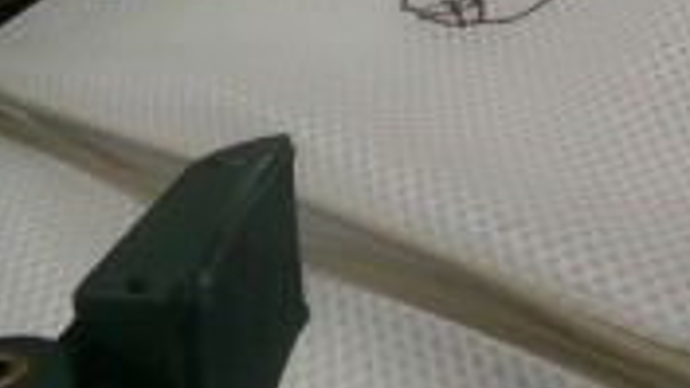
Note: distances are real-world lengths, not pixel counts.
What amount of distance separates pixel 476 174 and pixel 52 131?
132 millimetres

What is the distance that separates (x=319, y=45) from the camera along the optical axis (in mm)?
263

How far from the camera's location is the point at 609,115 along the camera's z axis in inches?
7.92

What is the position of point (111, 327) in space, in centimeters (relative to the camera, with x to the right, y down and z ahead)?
(-1.8, 1.1, 7.4)

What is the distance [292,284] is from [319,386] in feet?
0.26

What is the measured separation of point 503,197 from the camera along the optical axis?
0.19 m

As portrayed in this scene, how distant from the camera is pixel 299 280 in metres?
0.11

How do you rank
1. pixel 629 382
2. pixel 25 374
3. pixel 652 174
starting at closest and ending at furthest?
pixel 25 374 → pixel 629 382 → pixel 652 174

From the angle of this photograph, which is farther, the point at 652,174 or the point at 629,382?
the point at 652,174

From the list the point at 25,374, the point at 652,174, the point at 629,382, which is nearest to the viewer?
the point at 25,374

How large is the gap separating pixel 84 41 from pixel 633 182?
0.19 metres

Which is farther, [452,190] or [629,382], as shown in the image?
[452,190]

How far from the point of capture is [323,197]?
0.21 meters

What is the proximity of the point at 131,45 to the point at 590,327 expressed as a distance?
189 mm

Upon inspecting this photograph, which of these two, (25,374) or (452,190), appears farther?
(452,190)

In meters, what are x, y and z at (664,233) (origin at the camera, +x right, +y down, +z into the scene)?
(0.067, 0.008, 0.170)

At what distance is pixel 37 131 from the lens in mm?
268

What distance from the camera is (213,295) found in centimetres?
7.7

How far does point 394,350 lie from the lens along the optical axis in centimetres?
17.6

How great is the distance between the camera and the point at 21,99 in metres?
0.27

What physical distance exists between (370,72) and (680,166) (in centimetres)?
9.5

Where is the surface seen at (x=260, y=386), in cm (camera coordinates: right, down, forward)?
(-0.8, 1.9, 9.0)

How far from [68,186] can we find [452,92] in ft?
0.35
